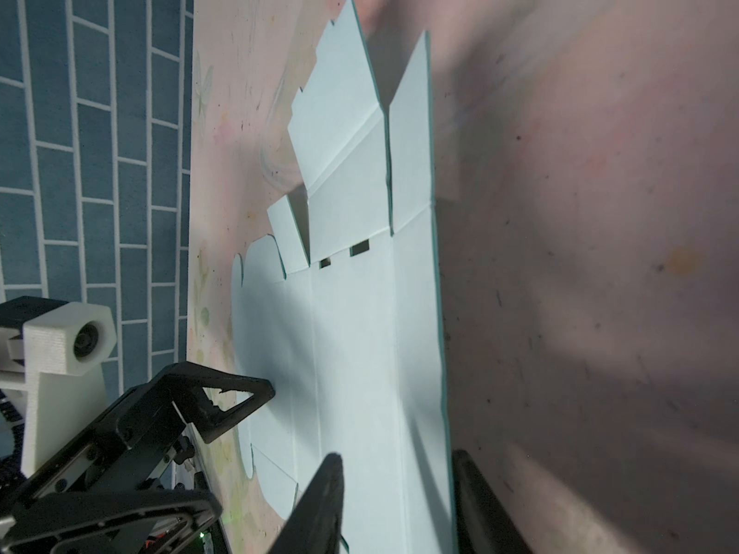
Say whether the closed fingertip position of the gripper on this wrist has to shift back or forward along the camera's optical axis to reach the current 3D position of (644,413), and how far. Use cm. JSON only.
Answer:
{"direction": "back", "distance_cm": 1.9}

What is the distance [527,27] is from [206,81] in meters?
0.44

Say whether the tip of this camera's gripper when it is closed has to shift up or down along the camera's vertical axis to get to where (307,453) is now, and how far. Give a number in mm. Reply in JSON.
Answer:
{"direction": "down", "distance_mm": 57}

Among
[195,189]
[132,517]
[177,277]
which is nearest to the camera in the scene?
[132,517]

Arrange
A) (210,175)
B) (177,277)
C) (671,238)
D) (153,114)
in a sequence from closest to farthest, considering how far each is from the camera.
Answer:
(671,238)
(210,175)
(153,114)
(177,277)

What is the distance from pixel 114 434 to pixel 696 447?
11.05 inches

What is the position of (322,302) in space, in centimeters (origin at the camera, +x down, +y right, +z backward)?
(1.5, -2.7, -18.4)

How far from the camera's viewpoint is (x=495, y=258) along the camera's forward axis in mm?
106

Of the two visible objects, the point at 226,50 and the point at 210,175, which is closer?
the point at 226,50

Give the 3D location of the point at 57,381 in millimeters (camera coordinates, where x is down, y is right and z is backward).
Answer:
(55, -175, -187)

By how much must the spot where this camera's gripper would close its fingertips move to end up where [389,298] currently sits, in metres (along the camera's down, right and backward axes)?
(-0.045, 0.003, -0.040)

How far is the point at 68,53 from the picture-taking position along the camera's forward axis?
0.46 meters

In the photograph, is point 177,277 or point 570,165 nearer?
point 570,165

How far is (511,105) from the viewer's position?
10.2 cm

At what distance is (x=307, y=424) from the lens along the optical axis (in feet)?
0.68

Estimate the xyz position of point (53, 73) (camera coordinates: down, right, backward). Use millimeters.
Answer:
(-251, -415, -459)

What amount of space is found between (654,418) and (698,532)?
0.080ft

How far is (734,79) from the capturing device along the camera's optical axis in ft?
0.21

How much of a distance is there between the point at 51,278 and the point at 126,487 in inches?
17.70

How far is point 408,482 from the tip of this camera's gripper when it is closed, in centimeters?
4.6

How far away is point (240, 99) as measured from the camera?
1.051 ft

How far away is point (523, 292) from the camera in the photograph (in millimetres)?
98

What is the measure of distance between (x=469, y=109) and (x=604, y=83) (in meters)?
0.04

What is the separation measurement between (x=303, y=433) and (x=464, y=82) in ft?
0.69

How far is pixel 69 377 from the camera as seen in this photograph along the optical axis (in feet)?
0.64

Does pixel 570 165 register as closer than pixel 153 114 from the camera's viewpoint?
Yes

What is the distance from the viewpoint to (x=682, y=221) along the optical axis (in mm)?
69
